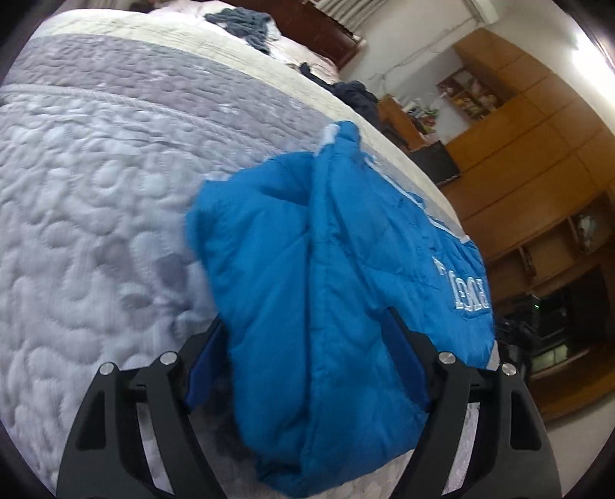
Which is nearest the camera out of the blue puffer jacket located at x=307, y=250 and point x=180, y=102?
The blue puffer jacket located at x=307, y=250.
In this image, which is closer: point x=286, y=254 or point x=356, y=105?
Point x=286, y=254.
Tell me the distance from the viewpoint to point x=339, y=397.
10 centimeters.
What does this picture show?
A blue garment with white lettering lies on a grey quilted bed in front of a gripper's black fingers, with wooden cabinets and shelves in the background.
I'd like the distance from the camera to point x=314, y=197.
13 centimeters.
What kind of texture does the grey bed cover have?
Quilted, with raised bumps
